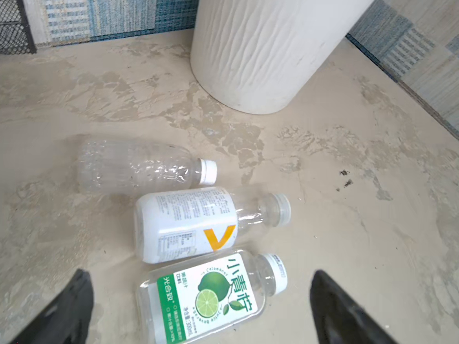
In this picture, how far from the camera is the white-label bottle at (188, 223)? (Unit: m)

Around 0.26 metres.

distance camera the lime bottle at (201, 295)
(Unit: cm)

Around 25 centimetres.

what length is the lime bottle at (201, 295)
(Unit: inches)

Around 6 inches.

